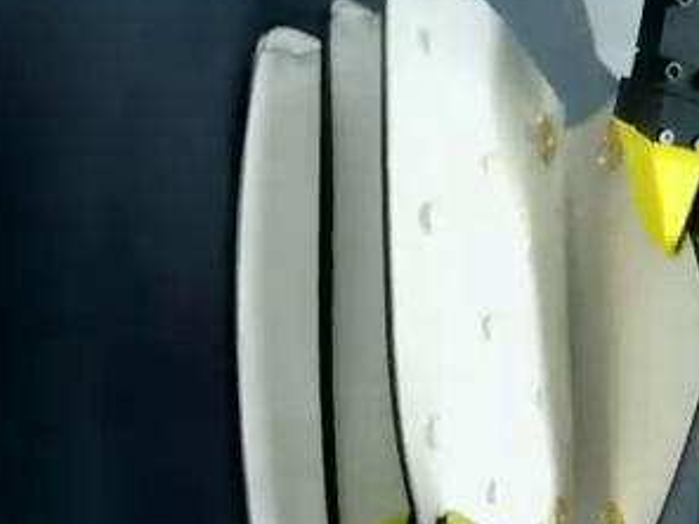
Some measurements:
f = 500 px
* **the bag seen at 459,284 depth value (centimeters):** 12
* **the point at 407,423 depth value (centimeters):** 10
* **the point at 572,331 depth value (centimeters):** 18
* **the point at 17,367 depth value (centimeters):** 10
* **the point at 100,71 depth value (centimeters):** 12
